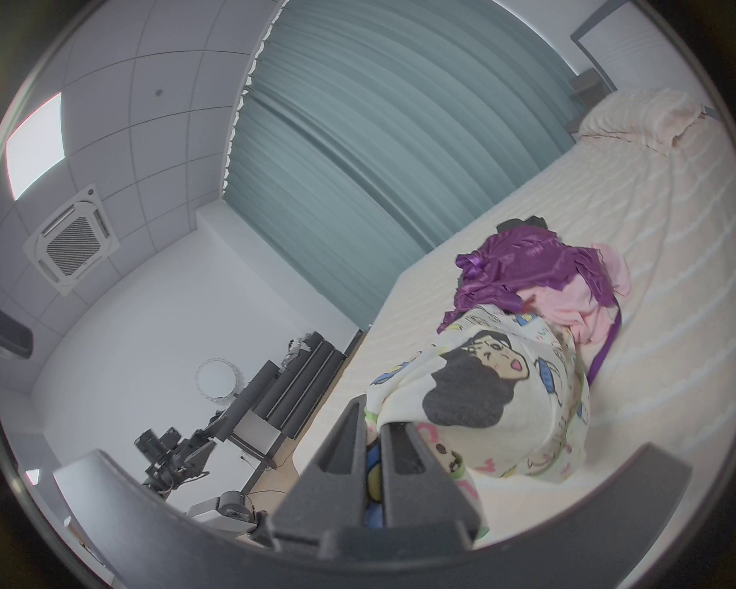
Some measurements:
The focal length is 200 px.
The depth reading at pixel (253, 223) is 243 centimeters.
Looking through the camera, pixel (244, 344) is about 220 centimeters away.
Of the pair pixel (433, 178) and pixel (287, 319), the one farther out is pixel (287, 319).
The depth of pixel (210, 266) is 229 centimeters.
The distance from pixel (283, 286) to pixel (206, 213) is 157 centimeters.
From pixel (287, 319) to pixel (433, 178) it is 237 centimeters.
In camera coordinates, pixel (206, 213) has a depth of 216 centimeters.
